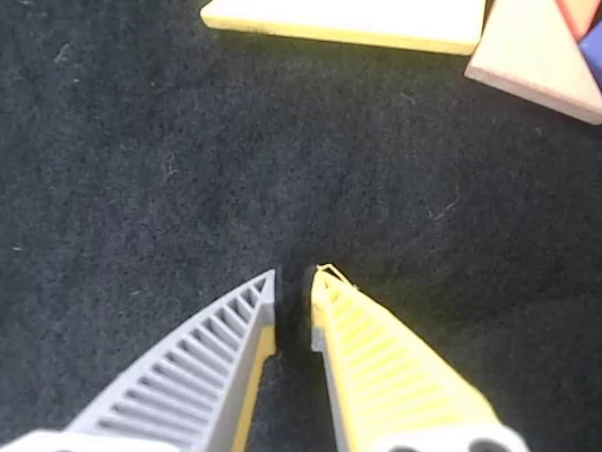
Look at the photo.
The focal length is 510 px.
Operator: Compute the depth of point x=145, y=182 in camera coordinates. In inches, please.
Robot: Estimated at 5.2 in.
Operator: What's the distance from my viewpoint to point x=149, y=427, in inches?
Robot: Roughly 3.2 in from the viewpoint.
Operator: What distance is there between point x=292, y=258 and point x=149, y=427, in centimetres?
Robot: The distance is about 5.8 cm.
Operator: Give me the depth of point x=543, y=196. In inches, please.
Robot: Somewhere near 4.9 in.
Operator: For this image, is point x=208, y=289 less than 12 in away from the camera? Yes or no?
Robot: yes
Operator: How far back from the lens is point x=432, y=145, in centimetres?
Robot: 12.8 cm.
